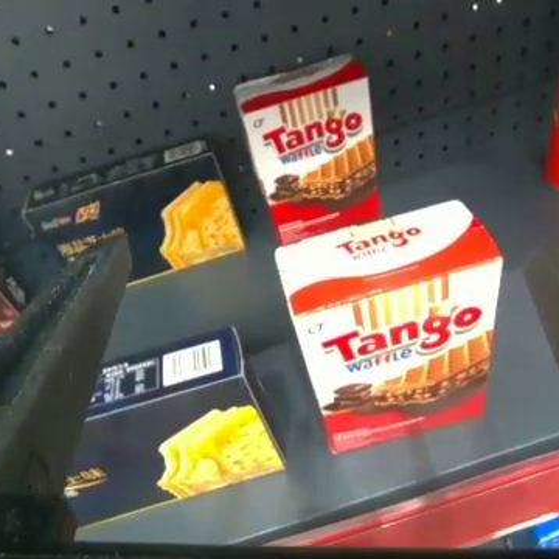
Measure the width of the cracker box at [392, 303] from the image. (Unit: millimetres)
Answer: Roughly 96 mm.
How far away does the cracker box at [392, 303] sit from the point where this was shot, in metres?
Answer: 0.233 m.
